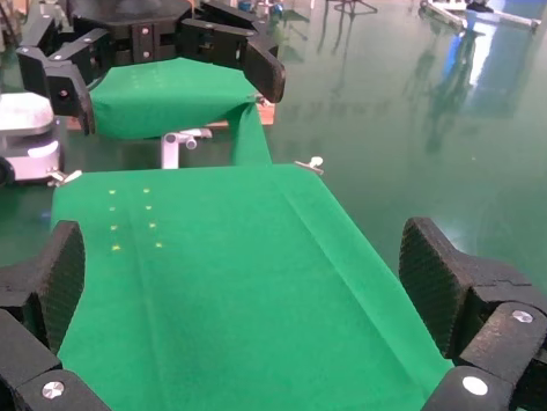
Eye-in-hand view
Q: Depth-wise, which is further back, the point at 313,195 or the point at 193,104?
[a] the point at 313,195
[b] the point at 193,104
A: b
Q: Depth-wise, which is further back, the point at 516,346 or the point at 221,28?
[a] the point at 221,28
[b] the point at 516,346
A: a
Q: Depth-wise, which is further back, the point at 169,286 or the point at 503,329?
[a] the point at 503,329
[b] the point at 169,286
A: b
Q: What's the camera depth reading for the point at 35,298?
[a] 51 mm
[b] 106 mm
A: b
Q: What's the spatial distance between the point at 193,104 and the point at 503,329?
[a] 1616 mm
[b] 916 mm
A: a
